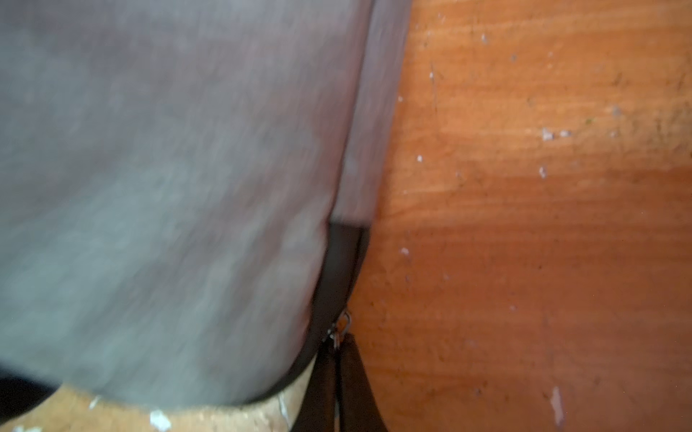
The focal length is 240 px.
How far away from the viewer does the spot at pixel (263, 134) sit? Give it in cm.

8.2 centimeters

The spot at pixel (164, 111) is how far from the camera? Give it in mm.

81 millimeters

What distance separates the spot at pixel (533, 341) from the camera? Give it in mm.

92 millimeters

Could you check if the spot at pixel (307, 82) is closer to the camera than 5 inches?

yep

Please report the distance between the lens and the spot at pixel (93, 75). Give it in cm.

8.3 centimeters

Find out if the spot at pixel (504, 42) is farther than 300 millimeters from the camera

nope

